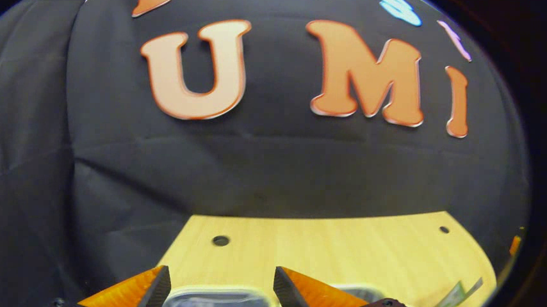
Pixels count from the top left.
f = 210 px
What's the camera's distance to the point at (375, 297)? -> I'd say 272 mm.
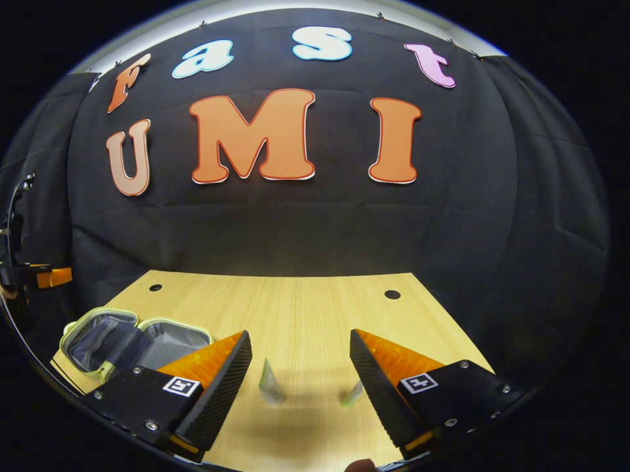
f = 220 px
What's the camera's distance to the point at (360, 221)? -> I'd say 667 mm.
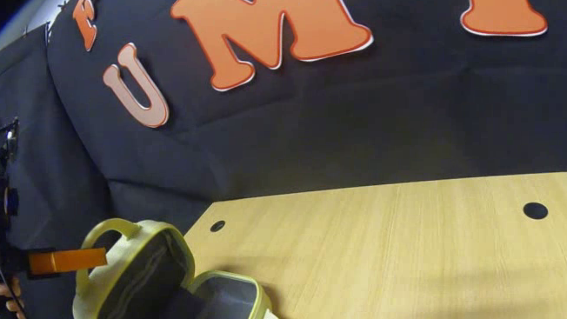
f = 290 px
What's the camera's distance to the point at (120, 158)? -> I'd say 1040 mm.
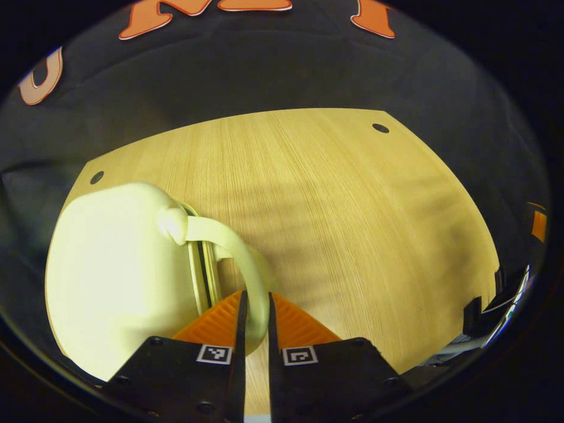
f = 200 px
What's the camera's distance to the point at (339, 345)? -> I'd say 69 mm.
